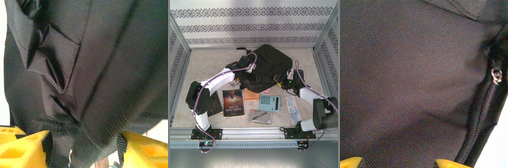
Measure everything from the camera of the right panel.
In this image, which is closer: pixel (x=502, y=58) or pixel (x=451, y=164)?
The closer one is pixel (x=451, y=164).
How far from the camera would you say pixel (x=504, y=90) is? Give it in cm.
It's roughly 21.5cm from the lens.
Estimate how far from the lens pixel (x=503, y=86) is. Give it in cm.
Approximately 21.6cm.
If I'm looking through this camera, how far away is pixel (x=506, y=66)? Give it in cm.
About 21.3cm from the camera.
